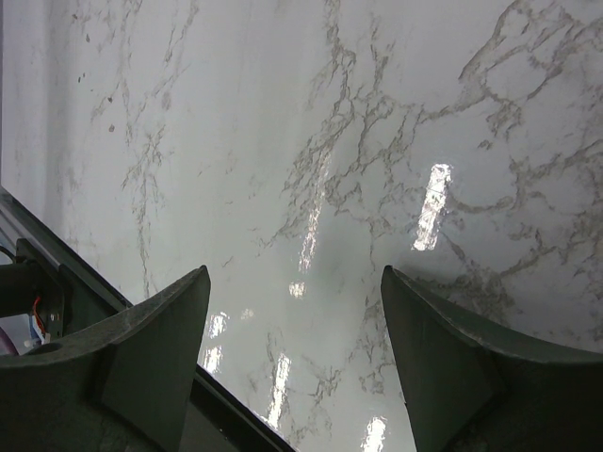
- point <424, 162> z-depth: 14.1 centimeters
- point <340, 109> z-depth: 16.6 centimeters
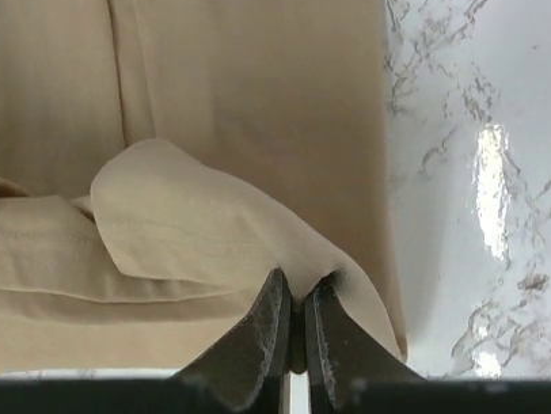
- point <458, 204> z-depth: 23.4 centimeters
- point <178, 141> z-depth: 25.1 centimeters
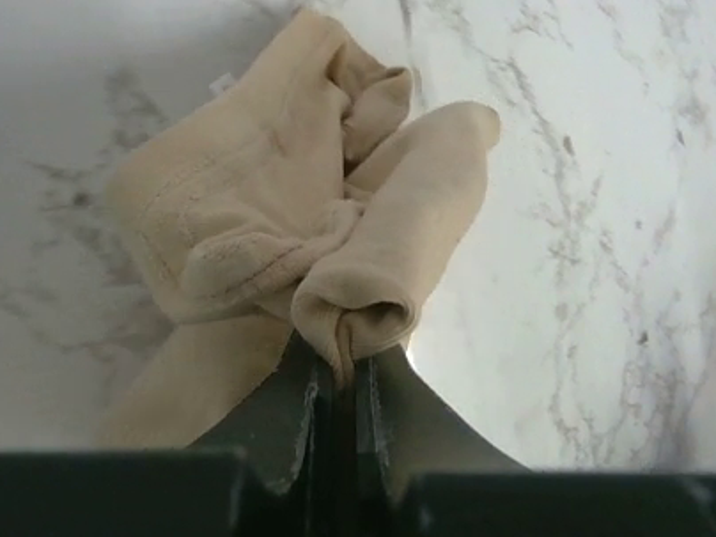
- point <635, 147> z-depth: 48.0 centimeters
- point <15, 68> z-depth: 25.6 centimeters
